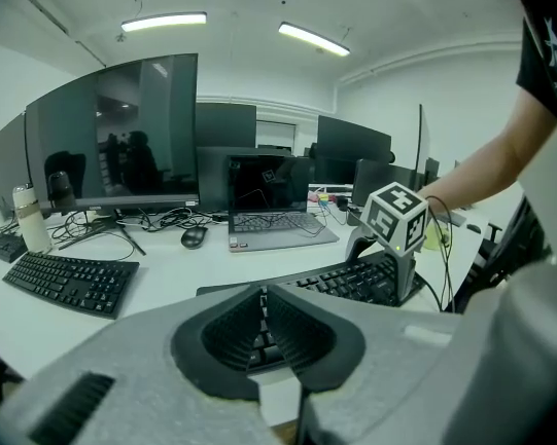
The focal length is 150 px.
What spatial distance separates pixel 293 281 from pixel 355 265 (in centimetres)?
14.5

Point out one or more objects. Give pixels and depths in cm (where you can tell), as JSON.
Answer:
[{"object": "bottle", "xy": [30, 220]}, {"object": "large monitor", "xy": [114, 131]}, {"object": "keyboard", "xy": [345, 282], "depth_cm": 27.6}]

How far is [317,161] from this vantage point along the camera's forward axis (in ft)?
2.733

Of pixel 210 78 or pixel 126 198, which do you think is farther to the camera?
pixel 210 78

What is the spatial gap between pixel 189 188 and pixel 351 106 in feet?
13.513

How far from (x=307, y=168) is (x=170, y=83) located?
1.684 ft

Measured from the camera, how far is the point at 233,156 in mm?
490

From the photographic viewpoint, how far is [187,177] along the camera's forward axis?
0.321 meters

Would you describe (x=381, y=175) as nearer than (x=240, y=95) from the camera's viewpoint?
Yes

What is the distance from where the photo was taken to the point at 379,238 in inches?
10.33

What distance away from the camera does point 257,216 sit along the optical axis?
1.811 ft

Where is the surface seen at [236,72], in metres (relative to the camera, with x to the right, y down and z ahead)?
(-0.795, -3.057, 2.256)

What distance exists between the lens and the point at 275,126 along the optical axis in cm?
334.2

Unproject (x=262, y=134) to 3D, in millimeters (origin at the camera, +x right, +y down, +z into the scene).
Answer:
(-365, -2107, 3326)

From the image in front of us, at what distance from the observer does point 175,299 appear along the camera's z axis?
8.74 inches

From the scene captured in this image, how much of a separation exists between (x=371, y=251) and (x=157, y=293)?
0.522 m

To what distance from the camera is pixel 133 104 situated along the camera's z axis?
0.653 feet

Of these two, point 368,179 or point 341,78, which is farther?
point 341,78
